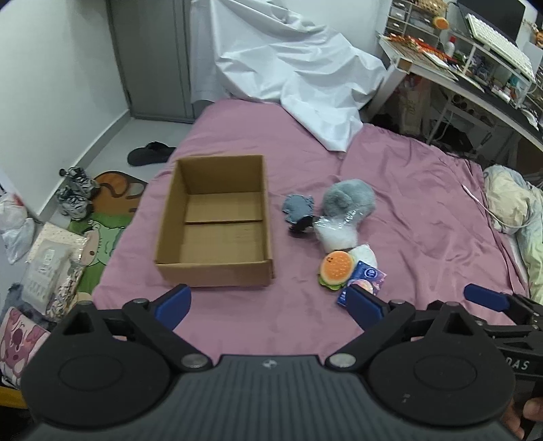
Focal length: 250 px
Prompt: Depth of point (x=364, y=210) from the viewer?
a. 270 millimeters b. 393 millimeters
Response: b.

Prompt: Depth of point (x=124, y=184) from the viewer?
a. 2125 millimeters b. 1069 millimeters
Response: b.

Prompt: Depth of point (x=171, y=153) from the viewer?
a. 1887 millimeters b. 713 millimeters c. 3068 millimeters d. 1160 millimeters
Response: d.

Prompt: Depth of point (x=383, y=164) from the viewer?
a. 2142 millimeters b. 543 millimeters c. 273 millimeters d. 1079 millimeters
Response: b.

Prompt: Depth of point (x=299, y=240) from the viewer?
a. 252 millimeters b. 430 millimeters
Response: b.

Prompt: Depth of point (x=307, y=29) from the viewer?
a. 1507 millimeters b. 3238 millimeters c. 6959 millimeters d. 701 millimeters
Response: d.

